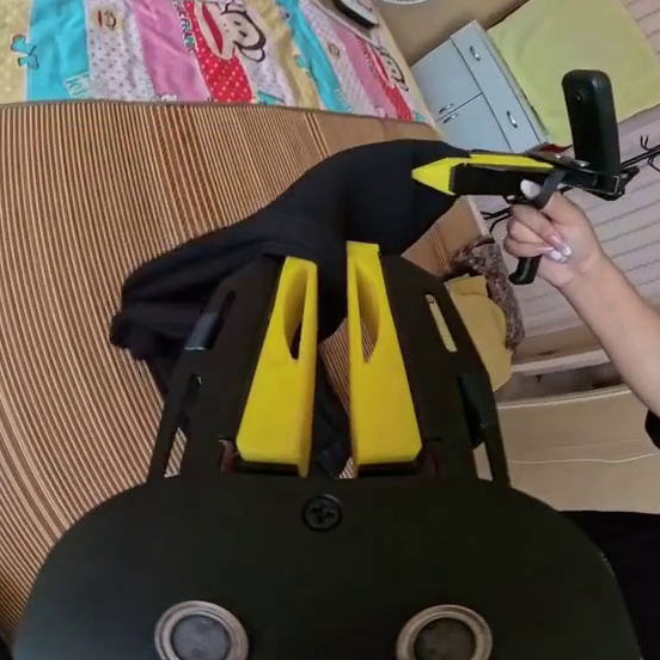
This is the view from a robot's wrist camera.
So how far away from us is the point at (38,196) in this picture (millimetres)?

295

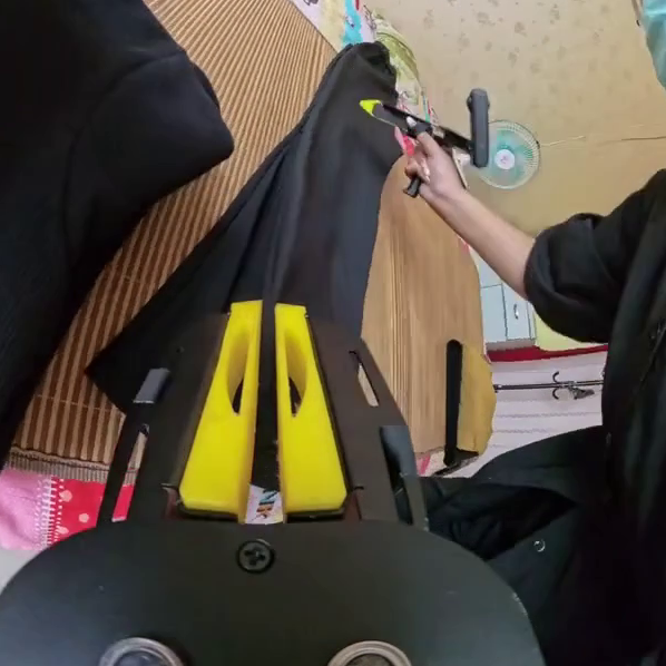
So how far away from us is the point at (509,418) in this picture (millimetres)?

2328

